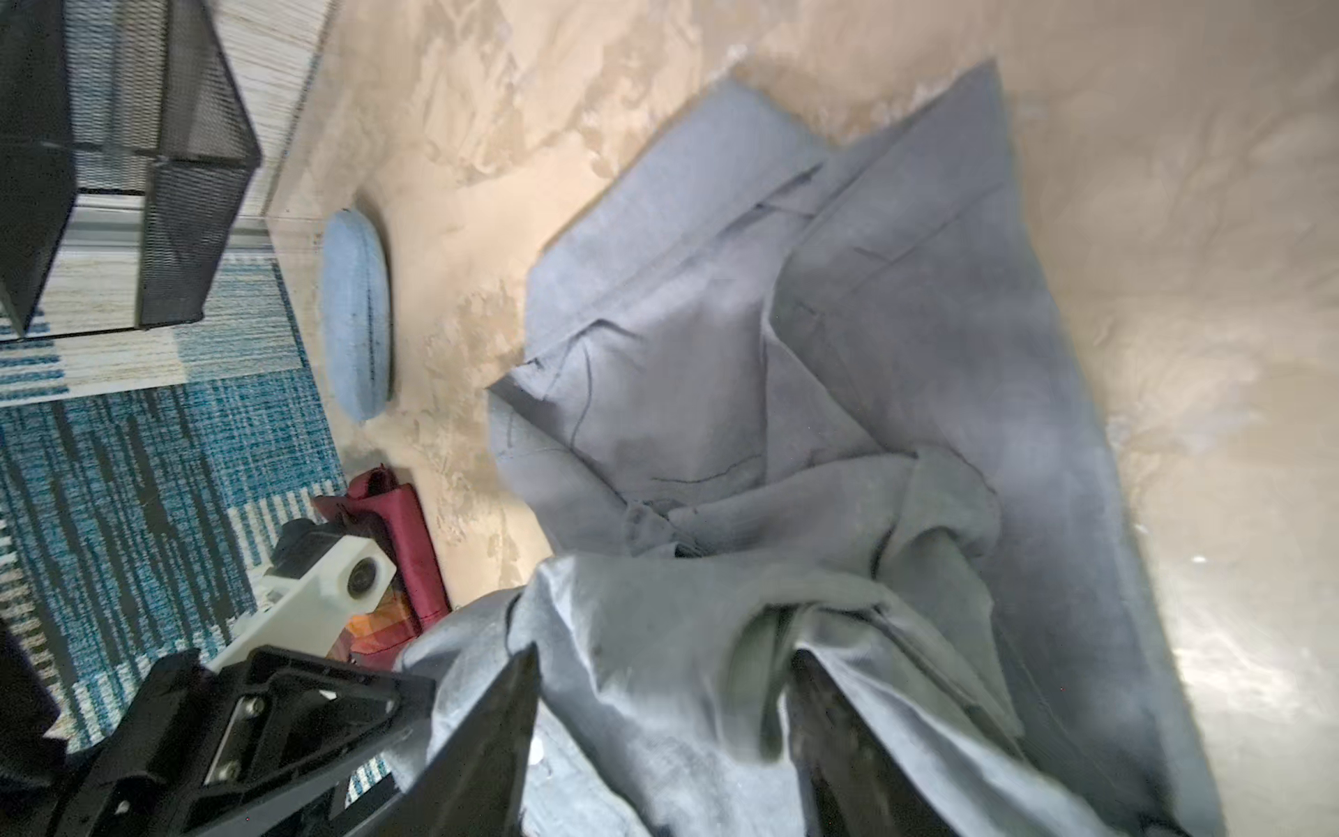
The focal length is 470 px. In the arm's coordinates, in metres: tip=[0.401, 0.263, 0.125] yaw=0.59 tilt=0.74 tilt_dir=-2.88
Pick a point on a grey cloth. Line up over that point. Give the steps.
Grey cloth: at (802, 451)
Spot straight below the gripper: (843, 504)
Error right in the image ≈ -0.009 m
Error up in the image ≈ 0.023 m
Image right, in the arm's axes = (cos(yaw), sin(yaw)) = (cos(0.59), sin(0.59)) = (0.831, 0.556)
Image up, in the arm's axes = (-sin(yaw), cos(yaw)) = (-0.556, 0.831)
Move = error right · image right + error up · image up = -0.009 · (0.831, 0.556) + 0.023 · (-0.556, 0.831) = (-0.020, 0.014) m
New position = tip + move = (0.401, 0.263) + (-0.020, 0.014) = (0.381, 0.277) m
Distance to move = √((-0.020)² + 0.014²) = 0.024 m
Lined up already (within 0.02 m)? 0.024 ≥ 0.02, so no
